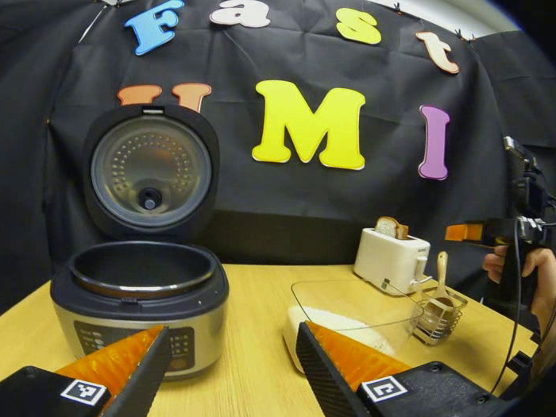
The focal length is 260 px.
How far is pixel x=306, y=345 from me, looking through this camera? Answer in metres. It's about 0.121 metres away.
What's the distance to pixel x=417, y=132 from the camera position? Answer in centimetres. It's about 68.2 centimetres away.
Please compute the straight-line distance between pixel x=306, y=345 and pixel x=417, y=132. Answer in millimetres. ~796 millimetres
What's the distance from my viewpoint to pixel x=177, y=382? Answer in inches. 8.5 inches, roughly.
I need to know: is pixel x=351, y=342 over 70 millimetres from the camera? Yep.
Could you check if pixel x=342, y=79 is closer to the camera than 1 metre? Yep.
